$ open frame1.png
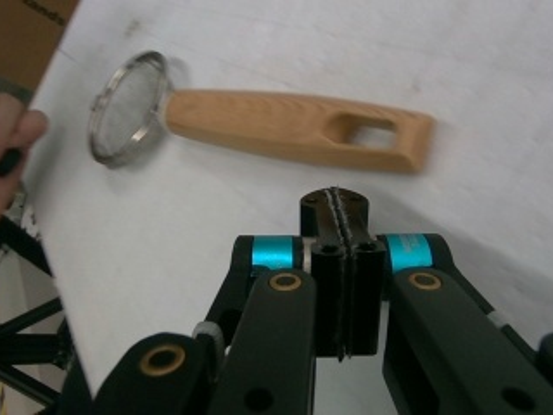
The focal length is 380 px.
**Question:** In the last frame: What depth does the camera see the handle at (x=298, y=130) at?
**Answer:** 0.119 m

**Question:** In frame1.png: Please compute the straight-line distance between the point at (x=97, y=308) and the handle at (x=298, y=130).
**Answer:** 0.154 m

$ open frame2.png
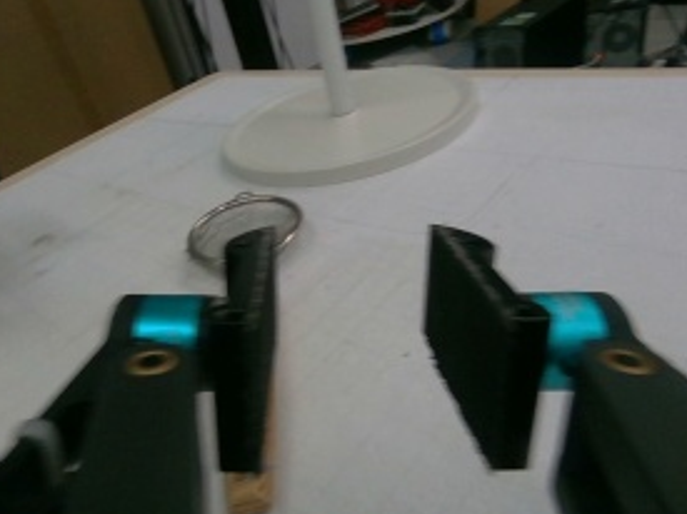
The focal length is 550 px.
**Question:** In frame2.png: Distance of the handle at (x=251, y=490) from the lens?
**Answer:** 0.180 m

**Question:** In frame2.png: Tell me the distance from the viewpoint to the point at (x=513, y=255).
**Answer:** 0.265 m

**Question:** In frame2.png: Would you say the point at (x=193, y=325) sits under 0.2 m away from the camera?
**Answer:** yes

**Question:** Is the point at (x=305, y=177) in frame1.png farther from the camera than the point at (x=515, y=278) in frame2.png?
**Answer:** no

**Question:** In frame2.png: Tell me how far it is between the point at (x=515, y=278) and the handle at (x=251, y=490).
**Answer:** 0.147 m

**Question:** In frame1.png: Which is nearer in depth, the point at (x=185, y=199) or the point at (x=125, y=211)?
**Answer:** the point at (x=185, y=199)

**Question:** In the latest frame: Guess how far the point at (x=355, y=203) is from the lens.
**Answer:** 0.341 m

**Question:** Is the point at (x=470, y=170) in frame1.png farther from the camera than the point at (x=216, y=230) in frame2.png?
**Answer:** no

